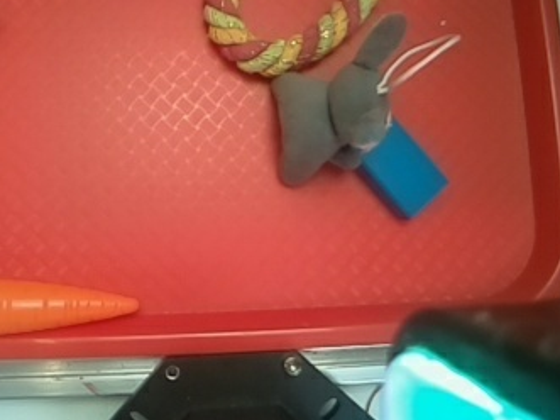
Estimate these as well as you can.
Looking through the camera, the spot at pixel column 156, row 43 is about 0.289 m away.
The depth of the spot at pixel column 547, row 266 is 0.312 m.
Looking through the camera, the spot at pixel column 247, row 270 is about 0.290 m away.
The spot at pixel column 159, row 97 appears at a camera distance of 0.288 m.
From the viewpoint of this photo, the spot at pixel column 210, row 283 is 0.286 m away.
